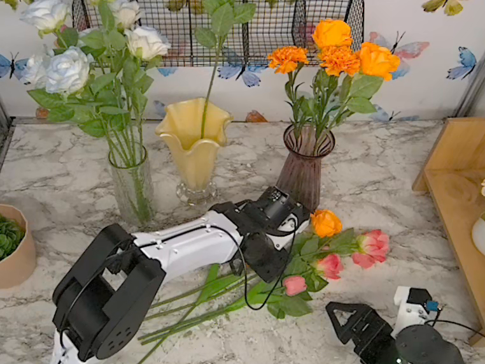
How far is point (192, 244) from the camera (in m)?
0.608
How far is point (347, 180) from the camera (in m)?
1.124
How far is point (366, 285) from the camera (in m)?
0.953
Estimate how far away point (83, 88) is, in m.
0.787
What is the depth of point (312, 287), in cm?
94.0
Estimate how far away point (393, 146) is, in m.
1.185
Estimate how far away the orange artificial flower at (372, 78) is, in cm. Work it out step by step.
Endpoints: (363, 113), (382, 44)
Real size ≈ 12.0 cm
Apparent size = √((382 − 363)² + (113 − 44)²) = 72 px
Focal length ≈ 480 px
Depth = focal length × real size / apparent size = 480 × 12.0 / 72 = 80.0 cm
